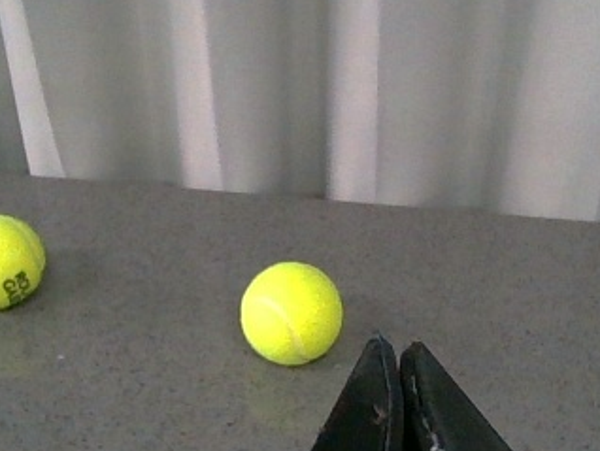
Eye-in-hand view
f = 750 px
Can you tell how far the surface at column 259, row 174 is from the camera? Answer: 71.8 centimeters
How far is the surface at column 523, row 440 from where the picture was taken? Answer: 45.9 centimeters
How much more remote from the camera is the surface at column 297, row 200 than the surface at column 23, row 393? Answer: 21.2 centimeters
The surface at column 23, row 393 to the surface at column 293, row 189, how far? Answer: 33.1 centimeters
